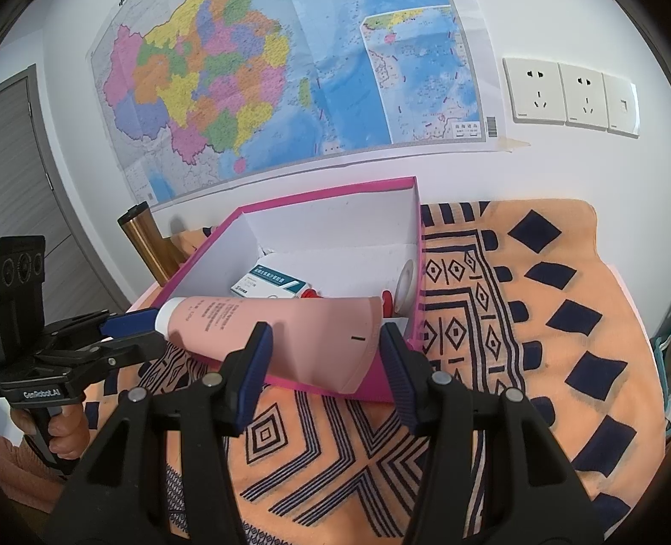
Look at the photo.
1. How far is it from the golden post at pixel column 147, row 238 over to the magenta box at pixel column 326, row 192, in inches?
Straight line: 16.1 inches.
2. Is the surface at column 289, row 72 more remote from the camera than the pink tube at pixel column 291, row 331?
yes
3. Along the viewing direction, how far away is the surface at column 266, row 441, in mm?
Its depth is about 207 millimetres.
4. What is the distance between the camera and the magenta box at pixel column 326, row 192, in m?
Approximately 0.353 metres.
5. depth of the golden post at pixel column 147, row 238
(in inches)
18.0 inches, roughly.
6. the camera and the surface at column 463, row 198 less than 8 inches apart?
no
